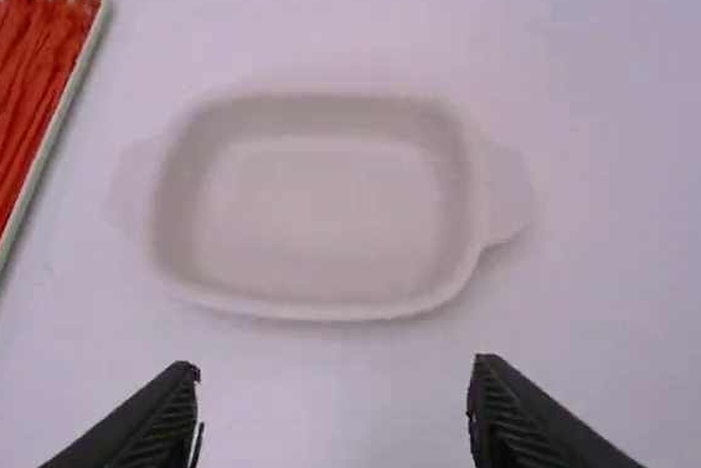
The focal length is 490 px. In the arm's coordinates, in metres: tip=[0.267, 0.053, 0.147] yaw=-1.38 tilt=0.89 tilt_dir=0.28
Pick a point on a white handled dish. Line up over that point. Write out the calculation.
White handled dish: pixel (320, 214)
Where the gripper would land: (377, 413)
Error right in the picture ≈ -0.029 m
Error up in the picture ≈ 0.117 m
Picture right, in the arm's axes = (cos(yaw), sin(yaw)) = (cos(-1.38), sin(-1.38)) = (0.190, -0.982)
Picture up, in the arm's axes = (-sin(yaw), cos(yaw)) = (0.982, 0.190)
Move = error right × picture right + error up × picture up = -0.029 × (0.190, -0.982) + 0.117 × (0.982, 0.190) = (0.109, 0.051) m
Goal = tip + move = (0.267, 0.053) + (0.109, 0.051) = (0.376, 0.104) m
Distance to move = √(0.109² + 0.051²) = 0.120 m
Lined up to begin with (within 0.02 m)? 0.120 ≥ 0.02, so no
